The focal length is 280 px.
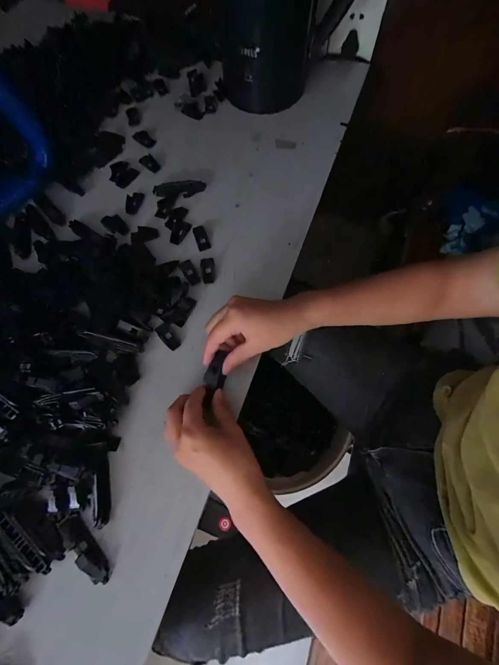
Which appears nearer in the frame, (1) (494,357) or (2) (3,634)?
(2) (3,634)

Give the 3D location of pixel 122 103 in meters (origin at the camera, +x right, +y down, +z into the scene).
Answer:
(-0.231, -0.416, 0.506)

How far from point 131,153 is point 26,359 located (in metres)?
0.371

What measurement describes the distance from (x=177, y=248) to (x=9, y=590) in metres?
0.429

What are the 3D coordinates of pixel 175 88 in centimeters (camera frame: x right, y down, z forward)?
(-14.0, -46.0, 52.3)

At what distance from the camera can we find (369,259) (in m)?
0.749

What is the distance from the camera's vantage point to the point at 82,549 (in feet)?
0.960

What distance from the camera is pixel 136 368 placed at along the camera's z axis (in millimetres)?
353

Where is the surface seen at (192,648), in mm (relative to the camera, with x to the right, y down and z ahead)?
(-63, 348, 306)

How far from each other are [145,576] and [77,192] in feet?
1.763

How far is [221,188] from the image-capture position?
0.438 metres

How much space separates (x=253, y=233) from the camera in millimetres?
423

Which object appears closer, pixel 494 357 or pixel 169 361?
pixel 169 361

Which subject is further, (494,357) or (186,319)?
(494,357)

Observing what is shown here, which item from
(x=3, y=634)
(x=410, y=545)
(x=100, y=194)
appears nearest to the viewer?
(x=3, y=634)

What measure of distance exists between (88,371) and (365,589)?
34.8cm

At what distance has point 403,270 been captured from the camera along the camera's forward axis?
315mm

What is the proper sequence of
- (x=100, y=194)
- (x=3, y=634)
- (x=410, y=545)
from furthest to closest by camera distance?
(x=100, y=194) → (x=410, y=545) → (x=3, y=634)

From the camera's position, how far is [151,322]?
1.213ft

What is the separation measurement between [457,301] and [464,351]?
0.233 m

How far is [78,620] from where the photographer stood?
0.281 meters

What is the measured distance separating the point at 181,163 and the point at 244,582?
0.601 metres

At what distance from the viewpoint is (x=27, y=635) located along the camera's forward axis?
0.897 ft
